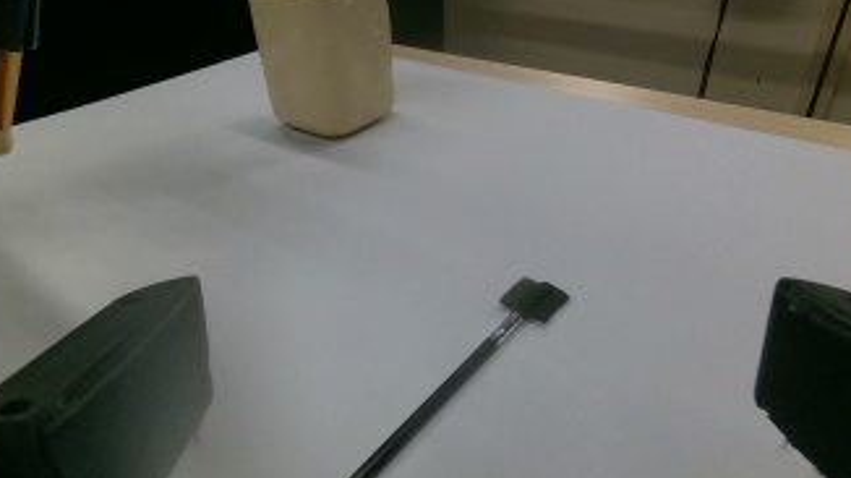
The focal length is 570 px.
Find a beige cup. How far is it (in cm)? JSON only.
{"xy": [322, 3], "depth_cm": 38.4}
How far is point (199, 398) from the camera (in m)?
0.078
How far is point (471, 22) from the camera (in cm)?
169.4
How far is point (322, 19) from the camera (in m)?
0.389
